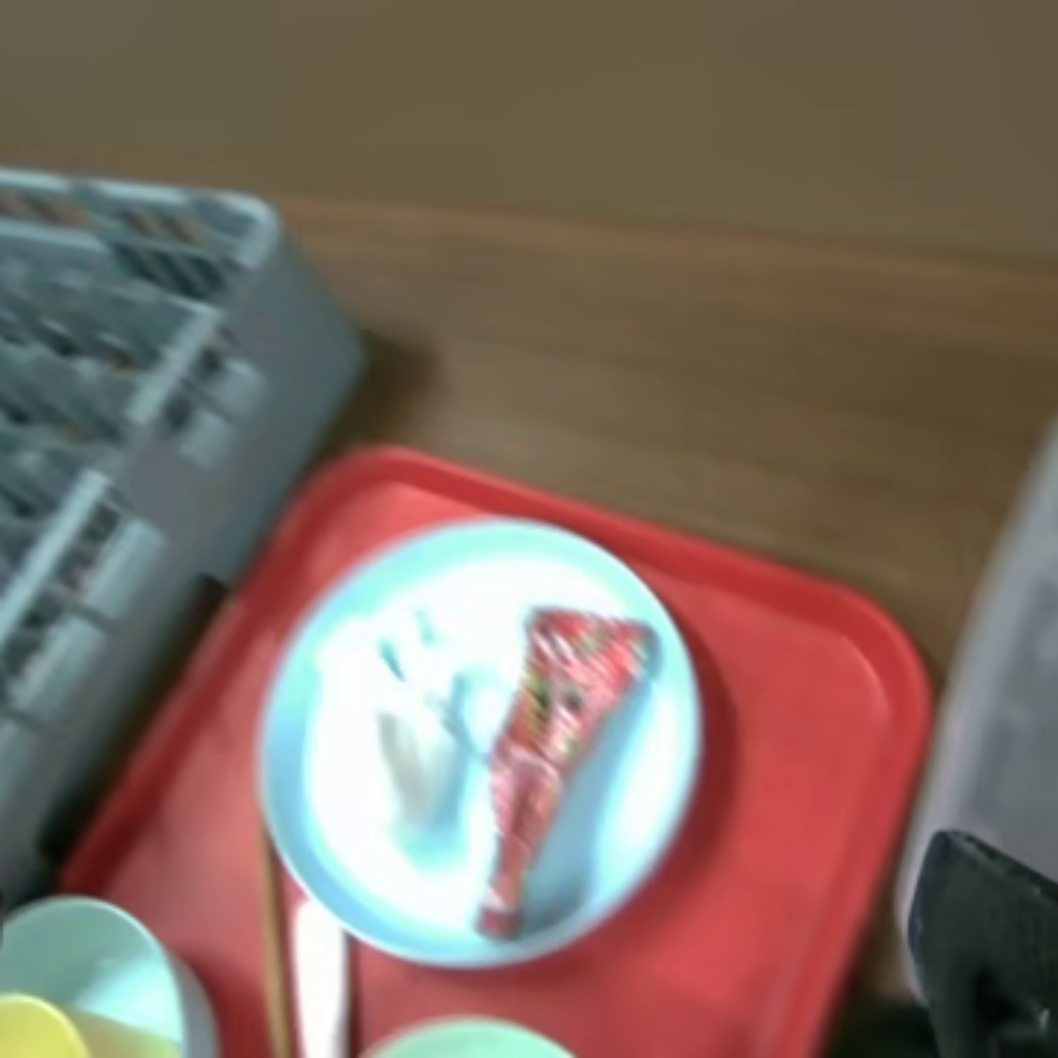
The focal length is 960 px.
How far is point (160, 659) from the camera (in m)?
0.47
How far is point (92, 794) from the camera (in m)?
0.45
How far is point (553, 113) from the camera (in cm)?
48.6
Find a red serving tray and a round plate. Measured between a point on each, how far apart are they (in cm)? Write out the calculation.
Red serving tray: pixel (709, 971), depth ≈ 33.9 cm
Round plate: pixel (474, 571), depth ≈ 43.2 cm
Difference in the image plane ≈ 16.1 cm
Depth difference = 43.2 − 33.9 = 9.3 cm
Total distance = √(difference in the image plane² + depth difference²) = √(16.1² + 9.3²) = 18.6 cm
